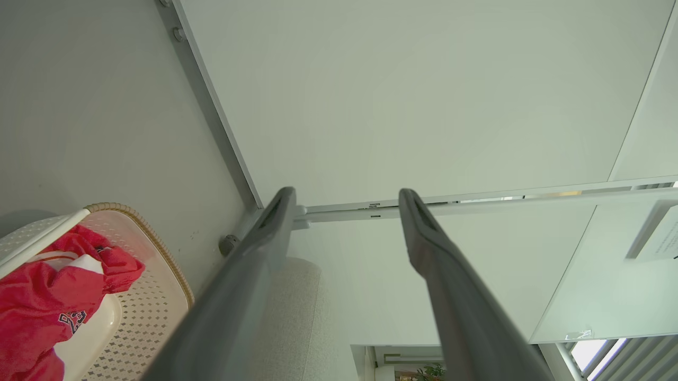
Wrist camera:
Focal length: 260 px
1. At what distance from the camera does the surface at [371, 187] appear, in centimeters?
90 centimeters, roughly.
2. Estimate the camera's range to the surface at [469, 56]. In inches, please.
Depth: 26 inches.
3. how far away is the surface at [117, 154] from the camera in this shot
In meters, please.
It's roughly 0.54 meters from the lens.
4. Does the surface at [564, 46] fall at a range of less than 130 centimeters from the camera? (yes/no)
yes
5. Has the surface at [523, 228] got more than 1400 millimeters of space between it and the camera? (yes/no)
no
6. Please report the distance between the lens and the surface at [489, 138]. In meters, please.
The surface at [489, 138] sits about 0.78 meters away.
